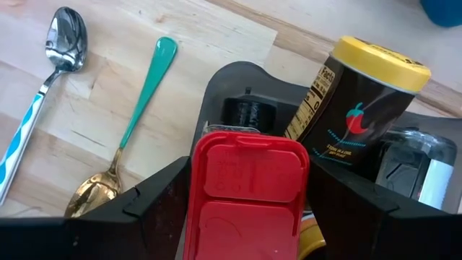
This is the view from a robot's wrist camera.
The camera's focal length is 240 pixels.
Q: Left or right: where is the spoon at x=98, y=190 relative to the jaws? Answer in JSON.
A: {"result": "left"}
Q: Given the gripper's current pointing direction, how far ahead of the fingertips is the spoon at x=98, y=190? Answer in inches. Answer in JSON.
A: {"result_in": 3.3}
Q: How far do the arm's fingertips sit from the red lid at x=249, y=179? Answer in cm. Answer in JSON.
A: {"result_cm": 2.2}
